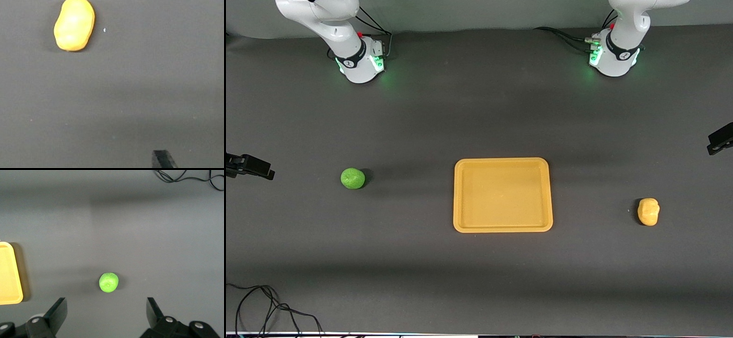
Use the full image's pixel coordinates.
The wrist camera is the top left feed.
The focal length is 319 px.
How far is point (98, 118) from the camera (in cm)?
59.8
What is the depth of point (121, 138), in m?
0.60
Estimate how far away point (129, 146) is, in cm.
60.3
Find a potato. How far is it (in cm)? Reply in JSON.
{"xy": [74, 24], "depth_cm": 53.0}
